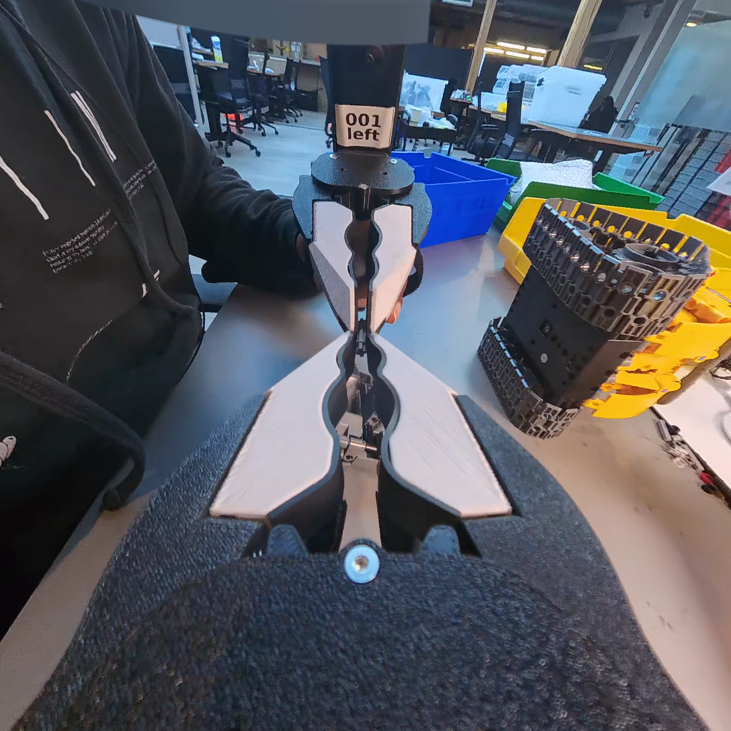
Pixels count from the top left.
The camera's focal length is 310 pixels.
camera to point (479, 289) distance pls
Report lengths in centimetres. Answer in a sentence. Seen from the camera, point (479, 289) lies at a depth of 44.5cm.
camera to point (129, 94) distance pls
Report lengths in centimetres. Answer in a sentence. Seen from the camera, point (129, 94) lies at a depth of 24.2cm.
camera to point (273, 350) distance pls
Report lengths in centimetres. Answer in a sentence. Seen from the camera, point (273, 350) lies at a depth of 29.9cm.
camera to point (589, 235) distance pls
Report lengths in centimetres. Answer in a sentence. Seen from the camera, point (589, 235) lies at a depth of 23.3cm.
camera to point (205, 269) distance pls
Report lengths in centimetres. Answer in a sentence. Seen from the camera, point (205, 269) lies at a depth of 37.0cm.
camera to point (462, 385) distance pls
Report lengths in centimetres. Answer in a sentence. Seen from the camera, point (462, 385) lies at a depth of 29.3cm.
